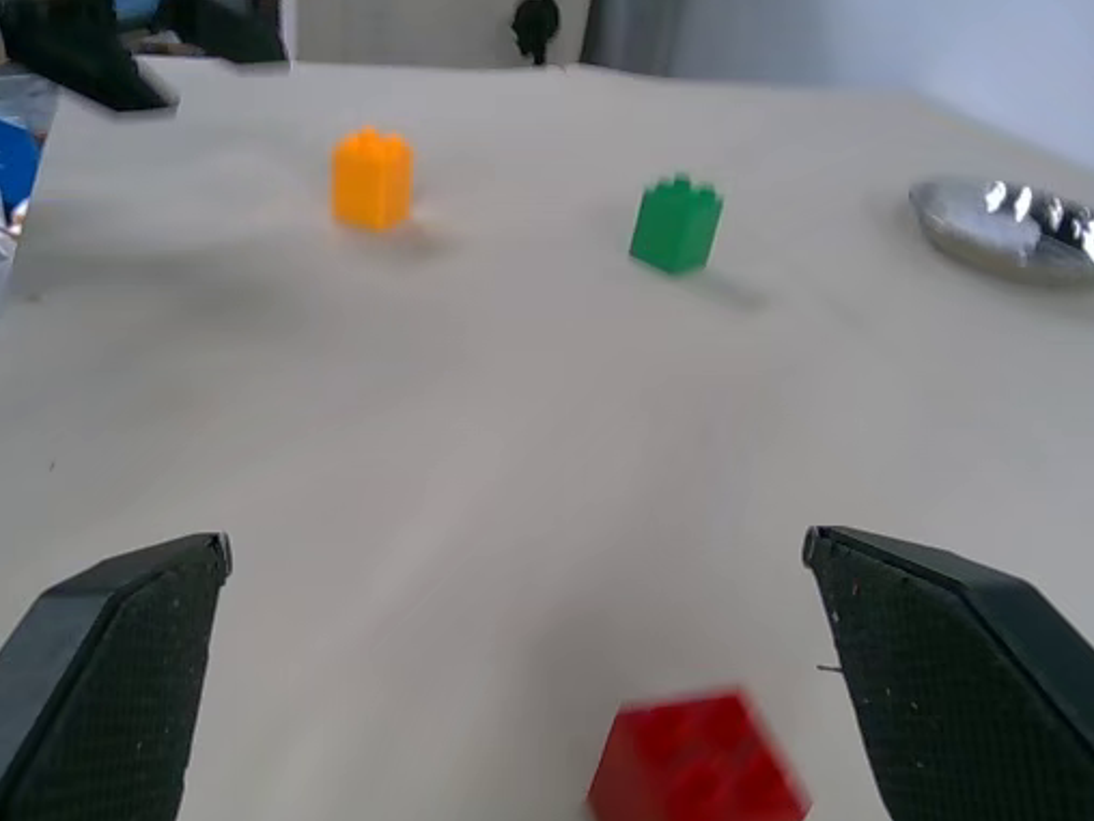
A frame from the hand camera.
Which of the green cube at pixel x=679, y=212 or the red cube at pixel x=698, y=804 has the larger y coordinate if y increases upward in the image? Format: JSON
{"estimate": "the green cube"}

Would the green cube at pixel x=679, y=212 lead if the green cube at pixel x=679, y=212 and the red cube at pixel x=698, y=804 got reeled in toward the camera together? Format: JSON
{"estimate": "no"}

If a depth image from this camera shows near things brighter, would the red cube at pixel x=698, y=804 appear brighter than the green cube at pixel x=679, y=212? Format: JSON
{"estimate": "yes"}

